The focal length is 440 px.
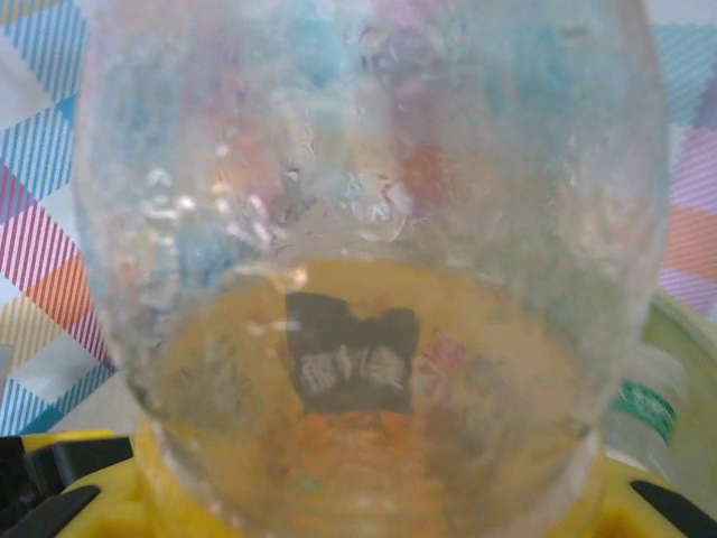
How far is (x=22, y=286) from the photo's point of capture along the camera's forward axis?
0.572 meters

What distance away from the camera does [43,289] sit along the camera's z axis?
59.4cm

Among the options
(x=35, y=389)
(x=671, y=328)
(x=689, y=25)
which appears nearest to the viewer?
(x=671, y=328)

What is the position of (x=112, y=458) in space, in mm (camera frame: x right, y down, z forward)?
(-134, 105, 243)

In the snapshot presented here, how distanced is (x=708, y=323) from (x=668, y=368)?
37mm

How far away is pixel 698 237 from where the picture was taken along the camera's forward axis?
466mm

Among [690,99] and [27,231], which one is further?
[27,231]

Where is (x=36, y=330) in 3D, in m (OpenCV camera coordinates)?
(-0.440, 0.083, 0.605)

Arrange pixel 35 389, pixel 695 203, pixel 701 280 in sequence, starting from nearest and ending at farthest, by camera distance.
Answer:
pixel 695 203 → pixel 701 280 → pixel 35 389

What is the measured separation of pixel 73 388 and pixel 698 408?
30.48 inches

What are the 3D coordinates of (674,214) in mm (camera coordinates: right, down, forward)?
(343, -60, 465)

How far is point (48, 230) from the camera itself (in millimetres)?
573

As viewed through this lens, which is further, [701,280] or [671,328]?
[701,280]

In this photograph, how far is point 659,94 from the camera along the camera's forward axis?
40.0cm

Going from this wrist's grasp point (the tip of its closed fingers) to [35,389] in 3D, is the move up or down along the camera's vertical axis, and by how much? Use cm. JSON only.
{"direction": "down", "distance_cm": 13.8}

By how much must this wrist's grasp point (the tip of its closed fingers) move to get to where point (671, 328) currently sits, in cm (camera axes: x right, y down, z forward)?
(18.3, -0.1, 16.0)

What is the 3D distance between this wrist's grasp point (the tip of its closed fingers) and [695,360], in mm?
241

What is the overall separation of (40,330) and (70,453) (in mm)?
478

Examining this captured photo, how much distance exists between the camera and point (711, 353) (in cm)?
23.2

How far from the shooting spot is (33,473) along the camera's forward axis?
0.221 metres

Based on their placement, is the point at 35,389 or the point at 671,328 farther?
the point at 35,389

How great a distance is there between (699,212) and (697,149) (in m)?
0.072

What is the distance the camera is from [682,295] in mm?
521

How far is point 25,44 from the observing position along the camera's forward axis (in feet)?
1.596

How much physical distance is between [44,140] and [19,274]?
175 mm

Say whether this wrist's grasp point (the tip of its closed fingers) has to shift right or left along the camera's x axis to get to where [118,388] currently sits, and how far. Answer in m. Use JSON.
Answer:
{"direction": "left", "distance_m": 0.348}

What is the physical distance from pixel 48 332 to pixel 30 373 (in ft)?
0.212
